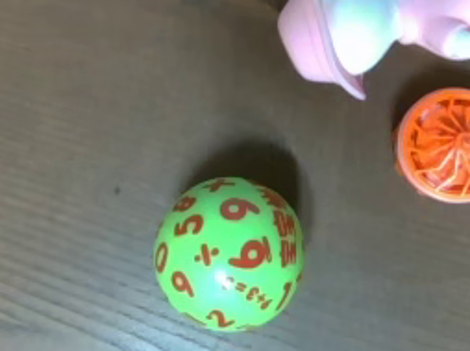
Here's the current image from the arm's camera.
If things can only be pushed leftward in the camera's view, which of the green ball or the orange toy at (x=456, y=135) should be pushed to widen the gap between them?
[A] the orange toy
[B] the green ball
B

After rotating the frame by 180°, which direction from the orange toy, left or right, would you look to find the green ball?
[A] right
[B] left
A

